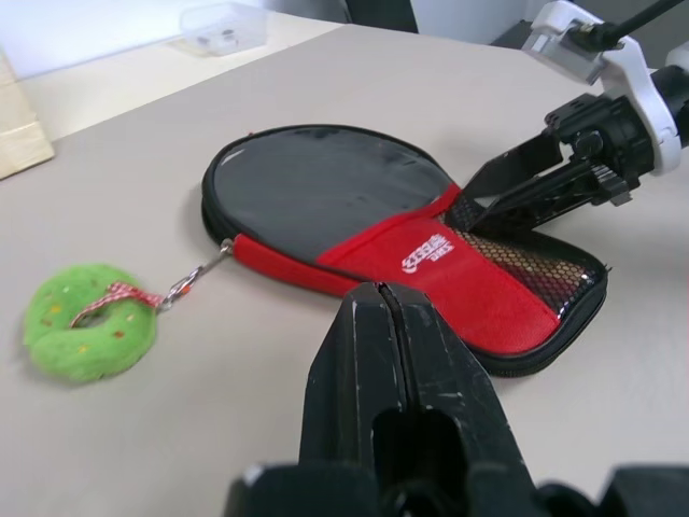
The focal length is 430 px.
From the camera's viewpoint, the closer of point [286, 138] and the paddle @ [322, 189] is the paddle @ [322, 189].
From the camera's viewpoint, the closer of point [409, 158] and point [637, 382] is point [637, 382].
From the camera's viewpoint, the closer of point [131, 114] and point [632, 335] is point [632, 335].
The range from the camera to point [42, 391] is 21 cm.
